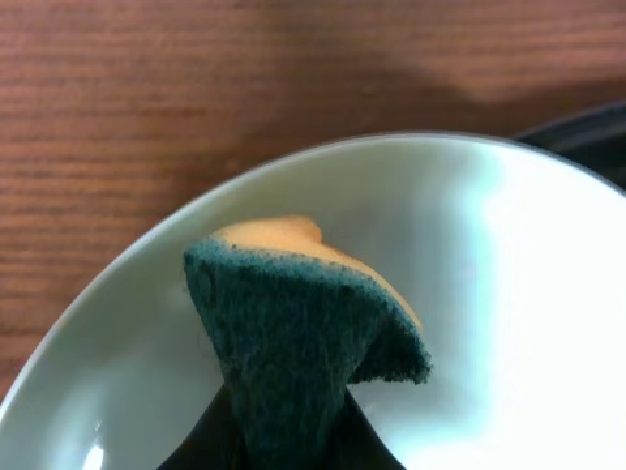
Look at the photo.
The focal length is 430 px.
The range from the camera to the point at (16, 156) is 12.7cm.
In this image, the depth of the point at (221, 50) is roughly 13.5cm.
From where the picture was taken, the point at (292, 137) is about 13.5cm away.
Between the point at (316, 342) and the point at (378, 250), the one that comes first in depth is the point at (316, 342).
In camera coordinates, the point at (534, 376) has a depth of 11.8cm.
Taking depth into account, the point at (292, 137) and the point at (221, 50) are 3.7cm apart.
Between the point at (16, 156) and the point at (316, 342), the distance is 12.0cm.
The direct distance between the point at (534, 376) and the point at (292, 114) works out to 10.3cm.
